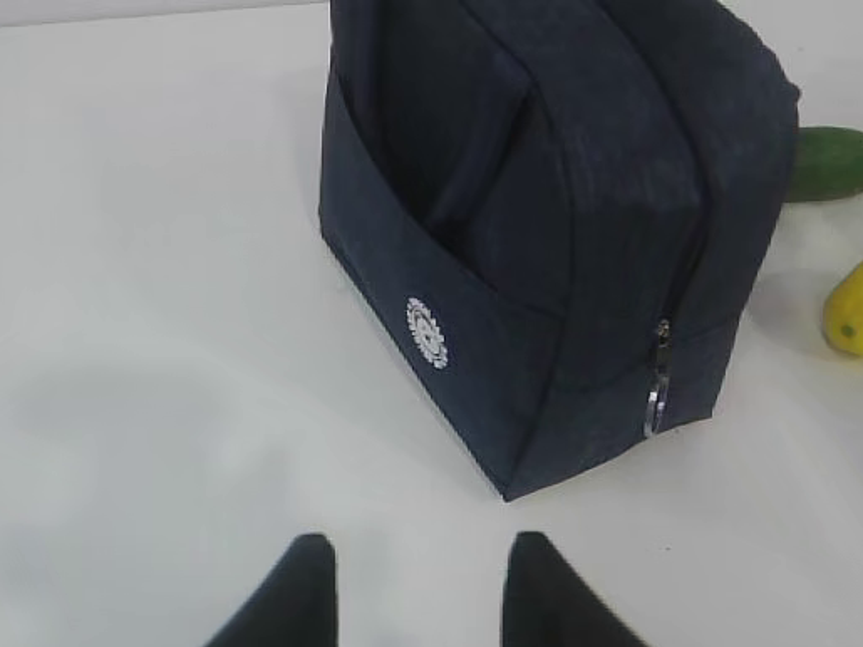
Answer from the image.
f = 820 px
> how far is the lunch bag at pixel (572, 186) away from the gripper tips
Approximately 18.3 cm.
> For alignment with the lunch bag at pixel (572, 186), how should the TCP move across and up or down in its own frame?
5.2 cm right / 3.4 cm up.
